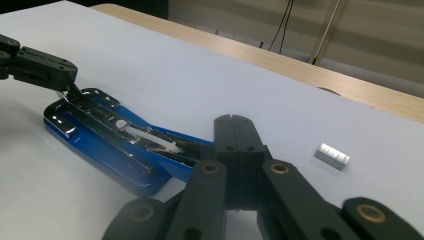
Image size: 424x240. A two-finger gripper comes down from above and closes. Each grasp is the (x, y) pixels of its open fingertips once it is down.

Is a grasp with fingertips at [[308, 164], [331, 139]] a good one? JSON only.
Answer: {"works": true}

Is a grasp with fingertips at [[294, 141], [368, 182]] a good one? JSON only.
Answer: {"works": true}

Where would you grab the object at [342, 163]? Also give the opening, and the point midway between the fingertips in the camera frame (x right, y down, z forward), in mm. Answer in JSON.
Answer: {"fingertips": [[323, 170], [336, 146]], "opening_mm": 34, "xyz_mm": [102, 32, 185]}

